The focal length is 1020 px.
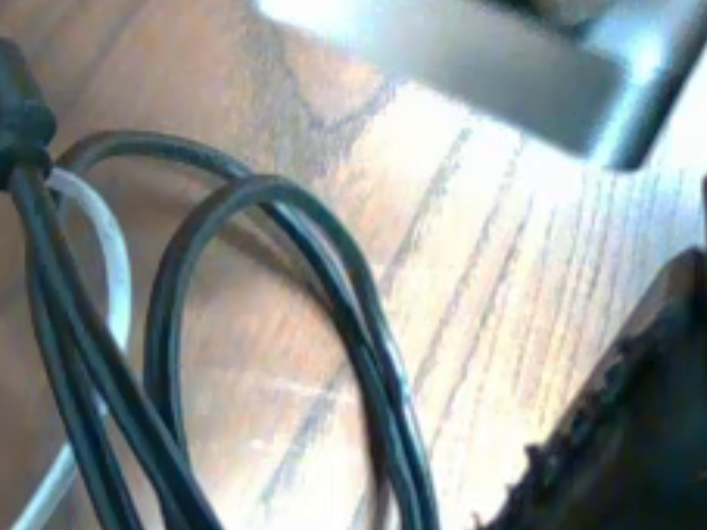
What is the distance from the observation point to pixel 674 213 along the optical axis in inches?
12.32

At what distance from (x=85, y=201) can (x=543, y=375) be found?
0.415 feet

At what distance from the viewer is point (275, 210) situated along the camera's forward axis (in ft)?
0.72

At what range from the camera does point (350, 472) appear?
0.713ft

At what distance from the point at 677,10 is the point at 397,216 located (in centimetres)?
16.7

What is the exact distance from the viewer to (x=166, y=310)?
188 mm

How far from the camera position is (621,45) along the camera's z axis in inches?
3.18

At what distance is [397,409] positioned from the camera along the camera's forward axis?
22.4 cm

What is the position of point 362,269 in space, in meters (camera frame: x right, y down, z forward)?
(0.002, 0.001, 0.230)

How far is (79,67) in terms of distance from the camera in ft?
0.68

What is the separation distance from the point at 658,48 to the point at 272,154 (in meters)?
0.15

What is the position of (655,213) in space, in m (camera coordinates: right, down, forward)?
(0.092, -0.015, 0.307)

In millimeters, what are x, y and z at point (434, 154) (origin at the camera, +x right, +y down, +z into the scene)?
(21, -28, 258)

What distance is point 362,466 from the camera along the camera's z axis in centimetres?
22.0

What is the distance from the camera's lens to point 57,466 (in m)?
0.18

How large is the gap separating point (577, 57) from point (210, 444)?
13.7 centimetres
